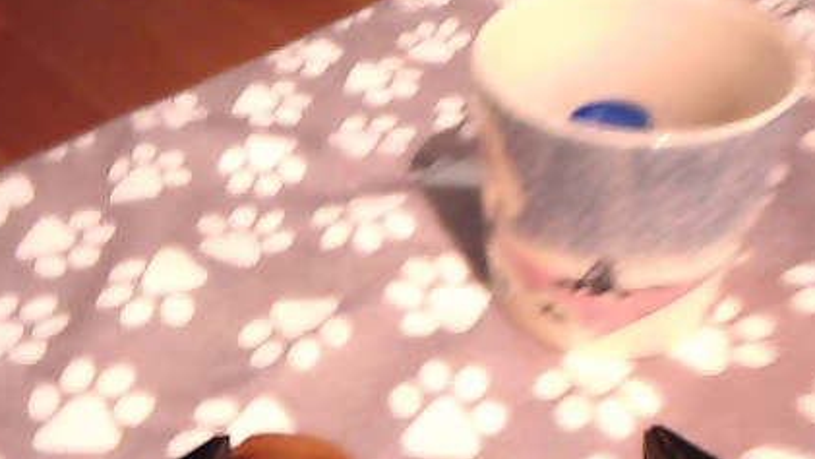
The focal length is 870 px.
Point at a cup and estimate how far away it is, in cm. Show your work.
Location: (614, 227)
Edge pixels: (478, 142), (773, 187)
Apparent span = √((773 - 478)² + (187 - 142)²) = 298 px
Physical span ≈ 7.5 cm
Distance from the camera = focal length · physical span / apparent span = 870 · 7.5 / 298 = 21.9 cm
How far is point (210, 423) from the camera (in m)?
0.234
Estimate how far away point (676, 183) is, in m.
0.200
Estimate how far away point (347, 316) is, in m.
0.262
